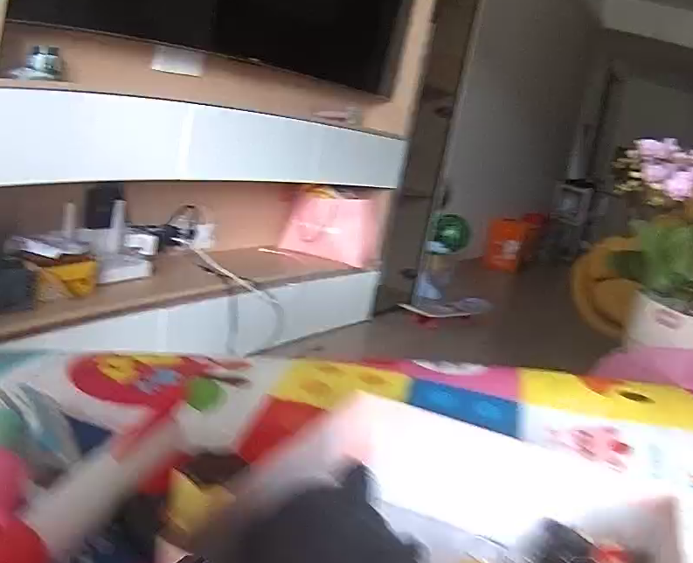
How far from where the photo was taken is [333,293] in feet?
7.653

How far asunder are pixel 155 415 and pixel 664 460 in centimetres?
39.7

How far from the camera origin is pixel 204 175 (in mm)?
1697

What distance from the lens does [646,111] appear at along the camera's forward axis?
5.463 m

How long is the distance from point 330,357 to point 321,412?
1.671m

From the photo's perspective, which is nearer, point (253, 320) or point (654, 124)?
point (253, 320)

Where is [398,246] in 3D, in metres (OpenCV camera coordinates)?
(0.219, -0.147, 2.748)

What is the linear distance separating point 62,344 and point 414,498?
124.6cm

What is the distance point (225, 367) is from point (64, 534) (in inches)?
10.28

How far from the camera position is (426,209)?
111.66 inches

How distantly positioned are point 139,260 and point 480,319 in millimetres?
1674

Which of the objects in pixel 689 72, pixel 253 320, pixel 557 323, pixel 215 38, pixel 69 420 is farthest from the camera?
pixel 689 72

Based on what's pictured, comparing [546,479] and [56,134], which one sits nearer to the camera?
[546,479]

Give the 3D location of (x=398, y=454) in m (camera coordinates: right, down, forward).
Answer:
(0.030, 0.100, 0.369)

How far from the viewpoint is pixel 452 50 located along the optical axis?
2.673 metres

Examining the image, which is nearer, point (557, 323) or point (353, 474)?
point (353, 474)

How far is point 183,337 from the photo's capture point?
1.730 metres

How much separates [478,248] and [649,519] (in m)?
4.121

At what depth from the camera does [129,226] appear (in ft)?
6.209

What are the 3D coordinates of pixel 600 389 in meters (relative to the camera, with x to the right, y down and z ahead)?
(0.242, 0.097, 0.583)

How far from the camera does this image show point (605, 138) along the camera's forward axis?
5.705m

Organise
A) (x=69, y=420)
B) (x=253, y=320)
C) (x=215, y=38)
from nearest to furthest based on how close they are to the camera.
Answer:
(x=69, y=420) < (x=215, y=38) < (x=253, y=320)

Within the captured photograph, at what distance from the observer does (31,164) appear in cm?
124.1
